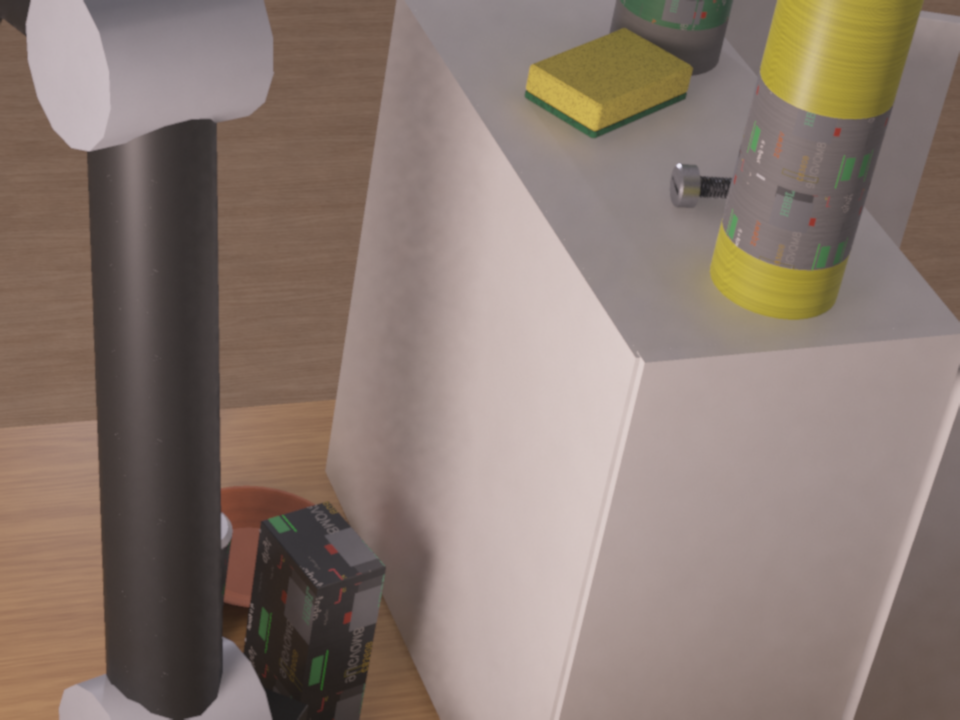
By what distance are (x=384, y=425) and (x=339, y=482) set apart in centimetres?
14.5

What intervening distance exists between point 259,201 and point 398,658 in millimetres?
2038

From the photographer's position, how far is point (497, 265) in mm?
1769

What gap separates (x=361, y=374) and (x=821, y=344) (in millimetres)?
573

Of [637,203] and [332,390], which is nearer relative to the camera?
[637,203]

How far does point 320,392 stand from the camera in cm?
358.2

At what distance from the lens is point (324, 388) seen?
11.781 ft

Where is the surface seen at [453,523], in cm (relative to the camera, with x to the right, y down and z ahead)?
(-2.1, 12.6, 189.9)

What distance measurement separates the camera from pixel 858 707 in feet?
6.04

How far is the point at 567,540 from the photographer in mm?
1691

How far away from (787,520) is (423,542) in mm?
375

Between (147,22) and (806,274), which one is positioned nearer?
(147,22)

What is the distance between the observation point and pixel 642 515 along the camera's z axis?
164.4cm

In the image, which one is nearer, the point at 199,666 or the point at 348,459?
the point at 199,666

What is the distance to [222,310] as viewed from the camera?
12.169 ft

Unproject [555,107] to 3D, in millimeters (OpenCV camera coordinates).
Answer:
(55, -184, 1793)

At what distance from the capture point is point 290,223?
154.76 inches
